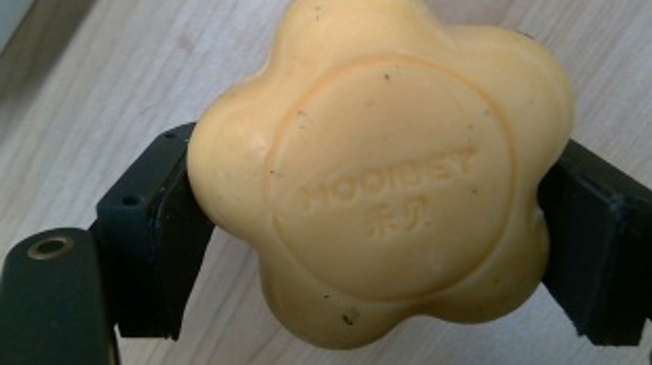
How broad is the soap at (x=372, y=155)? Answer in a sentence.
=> To grasp the soap at (x=372, y=155), the gripper must open about 2.2 inches.
